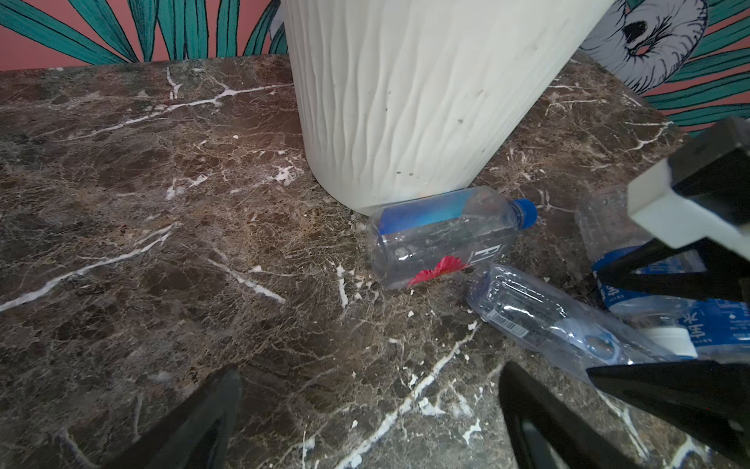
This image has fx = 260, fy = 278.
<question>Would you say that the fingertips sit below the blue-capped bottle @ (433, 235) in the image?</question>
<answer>Yes.</answer>
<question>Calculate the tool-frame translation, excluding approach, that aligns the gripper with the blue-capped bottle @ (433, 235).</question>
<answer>Shift 2.3 inches to the right and 0.8 inches down.</answer>
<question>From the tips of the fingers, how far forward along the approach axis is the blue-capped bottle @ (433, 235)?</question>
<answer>I'd say 5.4 inches.</answer>
